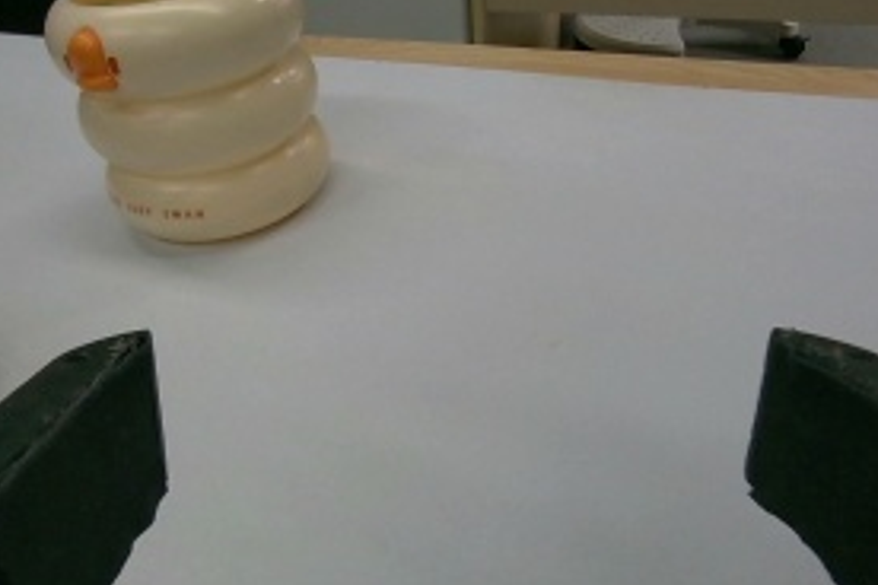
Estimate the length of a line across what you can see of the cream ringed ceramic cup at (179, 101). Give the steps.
Real size ≈ 9.6 cm
Edge pixels: (81, 122), (315, 73)
Size in pixels = sqrt((315 - 81)^2 + (122 - 73)^2) = 239 px
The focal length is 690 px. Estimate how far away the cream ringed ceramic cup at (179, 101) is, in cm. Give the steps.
Depth = focal length * real size / size in pixels = 690 * 9.6 / 239 = 27.7 cm
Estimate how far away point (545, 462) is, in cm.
19.2
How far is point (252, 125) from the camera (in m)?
0.274
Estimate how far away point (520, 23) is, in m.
1.626
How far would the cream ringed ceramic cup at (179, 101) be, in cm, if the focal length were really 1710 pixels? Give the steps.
Depth = focal length * real size / size in pixels = 1710 * 9.6 / 239 = 68.7 cm
